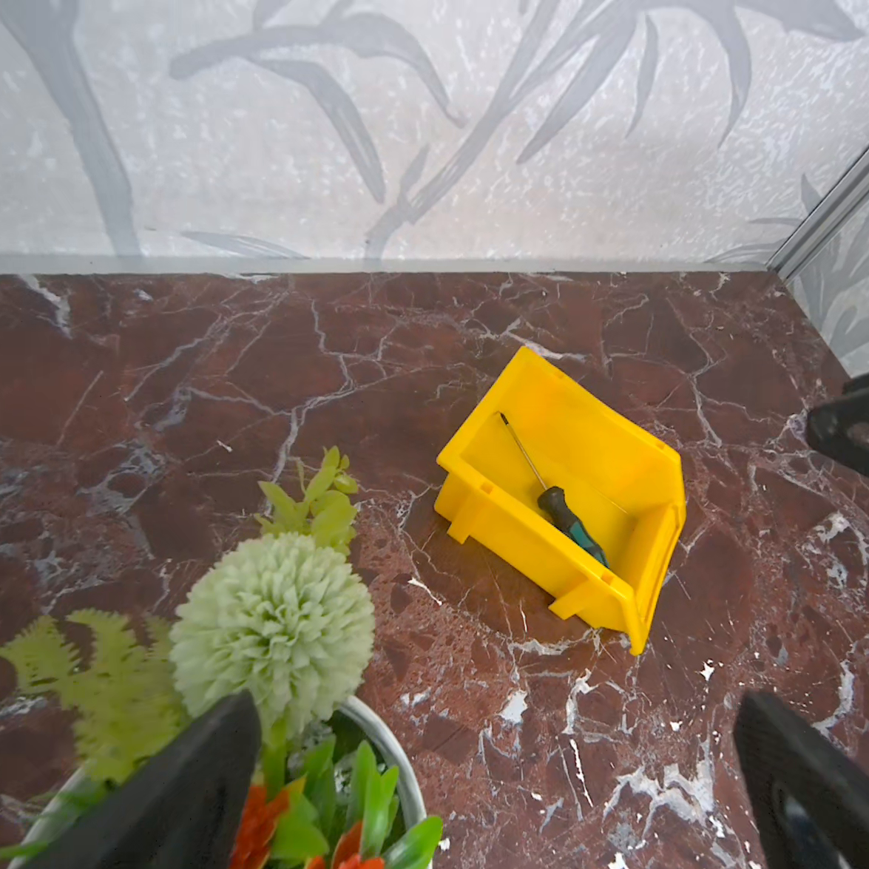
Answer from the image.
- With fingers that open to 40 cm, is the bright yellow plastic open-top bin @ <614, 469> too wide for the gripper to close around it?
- No.
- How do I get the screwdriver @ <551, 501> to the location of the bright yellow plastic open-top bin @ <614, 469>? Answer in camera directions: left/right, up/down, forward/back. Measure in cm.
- Right 5.2 cm, then up 2.2 cm, then forward 1.3 cm.
